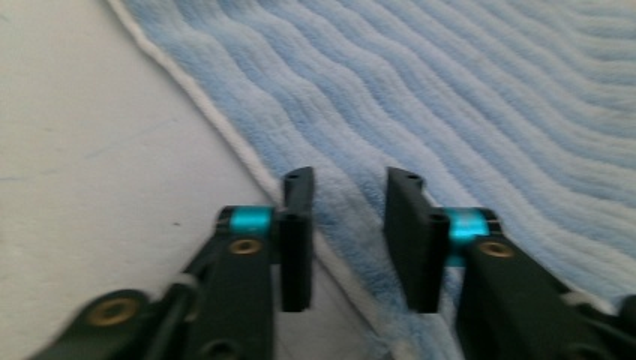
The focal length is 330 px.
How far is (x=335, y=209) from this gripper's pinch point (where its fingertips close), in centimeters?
1.4

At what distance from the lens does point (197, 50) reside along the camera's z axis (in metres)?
0.151

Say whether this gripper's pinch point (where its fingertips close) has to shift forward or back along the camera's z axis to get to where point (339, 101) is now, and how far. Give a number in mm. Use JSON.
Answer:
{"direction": "forward", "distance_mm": 32}

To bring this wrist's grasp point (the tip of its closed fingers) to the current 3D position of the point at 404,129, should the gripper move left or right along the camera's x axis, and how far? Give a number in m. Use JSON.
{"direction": "right", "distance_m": 0.027}

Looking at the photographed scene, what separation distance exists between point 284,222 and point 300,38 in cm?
12.4

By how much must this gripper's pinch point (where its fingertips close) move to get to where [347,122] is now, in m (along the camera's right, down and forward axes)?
(0.003, -0.032, 0.026)

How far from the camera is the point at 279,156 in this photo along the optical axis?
0.415 ft

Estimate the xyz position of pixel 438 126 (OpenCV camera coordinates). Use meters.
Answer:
(0.053, -0.023, 0.142)

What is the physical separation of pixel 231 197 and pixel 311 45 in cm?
9.1

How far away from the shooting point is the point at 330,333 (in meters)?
0.097

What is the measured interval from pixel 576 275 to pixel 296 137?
0.112 meters

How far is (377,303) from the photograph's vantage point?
9.7cm

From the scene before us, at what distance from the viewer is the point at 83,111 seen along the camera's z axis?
4.97 inches

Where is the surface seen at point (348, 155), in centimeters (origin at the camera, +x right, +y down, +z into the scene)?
(1.2, -1.0, 12.6)

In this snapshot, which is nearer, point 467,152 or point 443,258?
point 443,258

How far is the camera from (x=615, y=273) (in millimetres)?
118

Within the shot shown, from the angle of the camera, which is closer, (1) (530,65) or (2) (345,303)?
(2) (345,303)

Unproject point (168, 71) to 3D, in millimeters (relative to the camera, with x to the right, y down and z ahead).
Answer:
(-66, -48, 142)

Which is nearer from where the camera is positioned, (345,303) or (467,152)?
(345,303)

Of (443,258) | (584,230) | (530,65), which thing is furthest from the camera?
(530,65)

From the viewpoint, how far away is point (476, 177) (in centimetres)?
13.2

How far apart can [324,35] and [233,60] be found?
5.0 centimetres

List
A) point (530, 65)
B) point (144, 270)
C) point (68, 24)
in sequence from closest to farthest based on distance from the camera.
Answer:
point (144, 270)
point (68, 24)
point (530, 65)

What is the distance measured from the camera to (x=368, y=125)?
14.0 cm

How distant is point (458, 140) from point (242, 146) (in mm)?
91

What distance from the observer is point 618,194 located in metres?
0.135

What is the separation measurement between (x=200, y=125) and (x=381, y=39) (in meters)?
0.105
